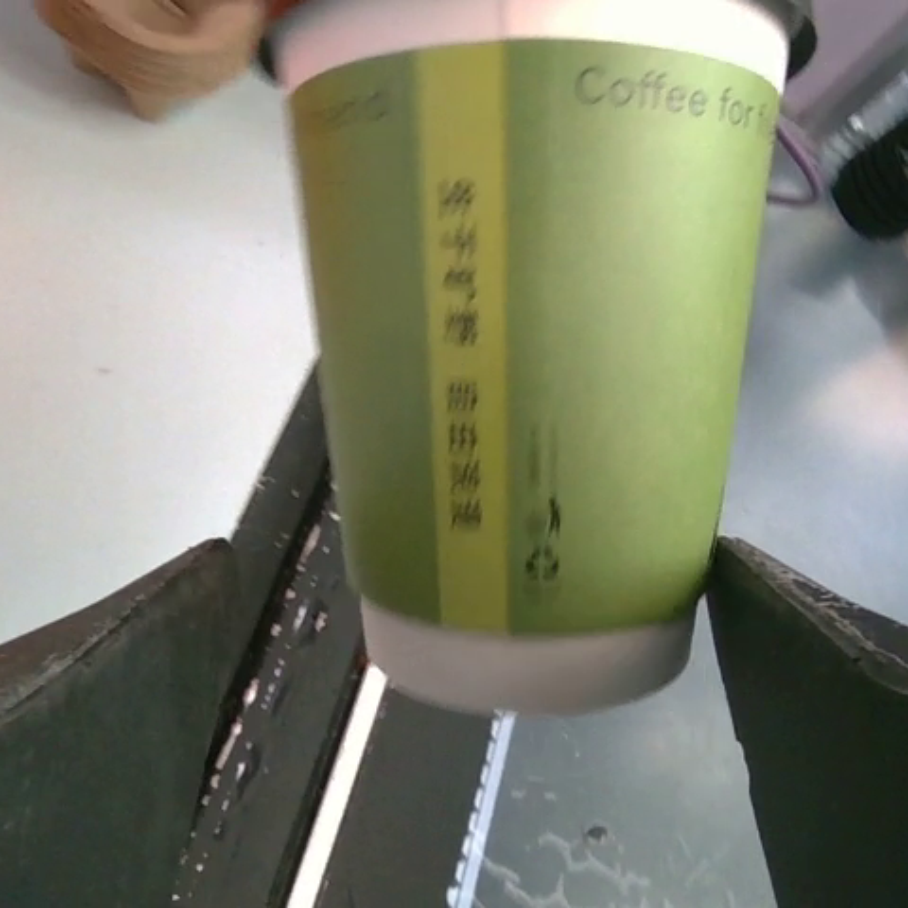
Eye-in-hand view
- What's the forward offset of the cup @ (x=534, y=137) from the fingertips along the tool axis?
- 12 mm
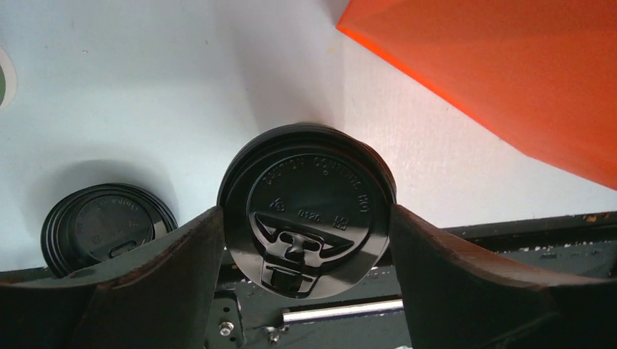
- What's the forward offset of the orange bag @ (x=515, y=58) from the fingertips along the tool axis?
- 16 mm
